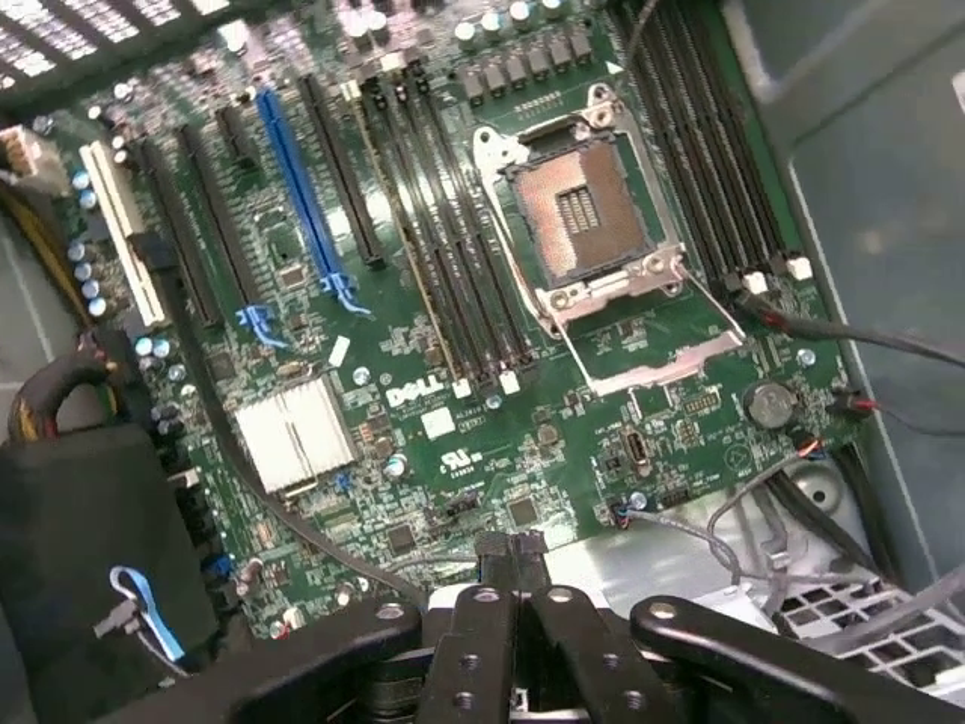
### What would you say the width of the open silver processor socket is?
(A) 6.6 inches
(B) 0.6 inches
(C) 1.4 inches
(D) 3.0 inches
D

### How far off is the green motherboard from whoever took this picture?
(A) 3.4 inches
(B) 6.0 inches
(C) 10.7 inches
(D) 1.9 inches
C

